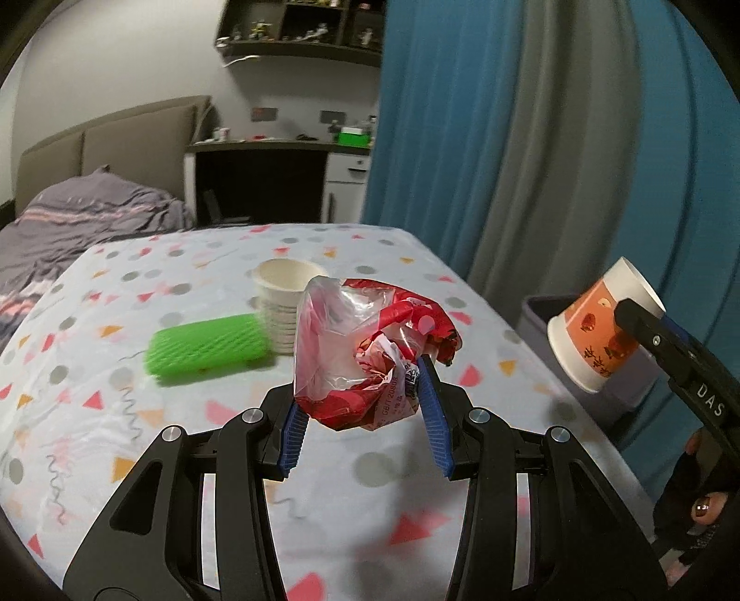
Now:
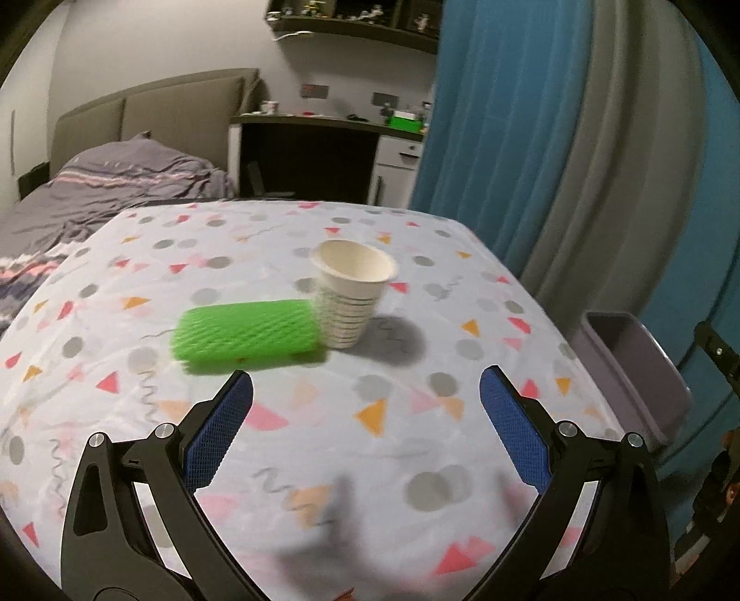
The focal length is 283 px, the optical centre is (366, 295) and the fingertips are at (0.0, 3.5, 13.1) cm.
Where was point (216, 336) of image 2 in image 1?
[181, 351]
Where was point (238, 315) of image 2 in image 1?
[199, 331]
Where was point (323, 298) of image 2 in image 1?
[266, 310]
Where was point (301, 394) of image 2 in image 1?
[256, 395]
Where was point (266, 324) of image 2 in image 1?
[221, 336]
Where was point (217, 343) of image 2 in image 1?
[182, 357]
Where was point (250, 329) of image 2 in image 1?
[209, 342]
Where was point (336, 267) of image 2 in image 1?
[276, 283]
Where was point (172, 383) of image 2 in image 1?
[148, 395]
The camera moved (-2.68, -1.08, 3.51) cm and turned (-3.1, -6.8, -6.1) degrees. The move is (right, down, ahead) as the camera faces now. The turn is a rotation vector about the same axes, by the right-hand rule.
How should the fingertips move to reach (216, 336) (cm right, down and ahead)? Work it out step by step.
Match in image 1: (181, 351)
Lens distortion: too large to triangulate
Depth by eye ≈ 20.1 cm
Right of the camera ≈ -11.9 cm
Down from the camera ≈ 3.3 cm
From the fingertips = (right, down, depth) - fingertips = (-11.9, 3.3, 20.1) - (0.0, 3.5, 13.1) = (-11.9, -0.2, 7.0) cm
If I closed now, would that point be between the fingertips? no
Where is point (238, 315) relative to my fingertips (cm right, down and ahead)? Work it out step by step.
Match in image 1: (199, 331)
Lens distortion: too large to triangulate
Depth by eye ≈ 22.0 cm
Right of the camera ≈ -10.7 cm
Down from the camera ≈ 1.7 cm
From the fingertips = (right, down, depth) - fingertips = (-10.7, 1.7, 22.0) - (0.0, 3.5, 13.1) = (-10.7, -1.8, 8.9) cm
If I closed now, would that point be between the fingertips? no
